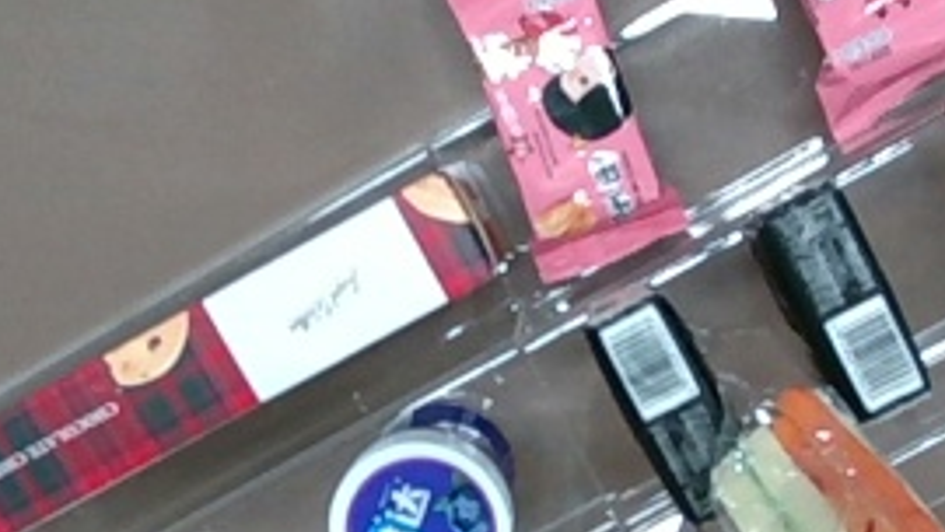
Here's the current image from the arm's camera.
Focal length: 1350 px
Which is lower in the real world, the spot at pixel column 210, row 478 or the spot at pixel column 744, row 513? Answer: the spot at pixel column 210, row 478
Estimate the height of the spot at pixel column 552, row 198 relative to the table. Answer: 6 centimetres
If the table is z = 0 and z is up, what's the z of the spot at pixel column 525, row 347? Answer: 2 centimetres
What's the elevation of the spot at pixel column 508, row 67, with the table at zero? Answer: 6 centimetres
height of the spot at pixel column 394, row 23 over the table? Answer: 0 centimetres
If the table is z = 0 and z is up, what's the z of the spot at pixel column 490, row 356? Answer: 2 centimetres
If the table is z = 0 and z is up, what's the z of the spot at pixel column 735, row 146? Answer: 0 centimetres
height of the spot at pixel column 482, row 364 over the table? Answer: 2 centimetres
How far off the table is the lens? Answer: 56 centimetres
